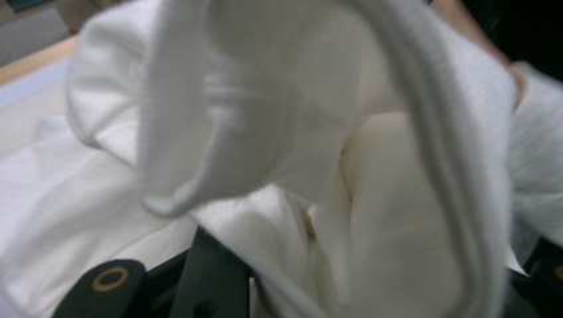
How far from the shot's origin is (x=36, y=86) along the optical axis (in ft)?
1.079

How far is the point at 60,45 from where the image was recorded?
0.407 m

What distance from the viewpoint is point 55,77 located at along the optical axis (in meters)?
0.341

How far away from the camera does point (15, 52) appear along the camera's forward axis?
57.31 inches

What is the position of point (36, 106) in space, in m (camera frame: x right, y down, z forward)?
(-0.260, -0.056, 0.304)

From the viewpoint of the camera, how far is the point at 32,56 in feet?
1.275

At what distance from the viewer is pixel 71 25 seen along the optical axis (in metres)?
1.588

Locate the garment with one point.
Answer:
(299,133)

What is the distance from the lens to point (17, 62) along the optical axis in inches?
14.79

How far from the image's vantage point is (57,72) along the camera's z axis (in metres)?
0.349
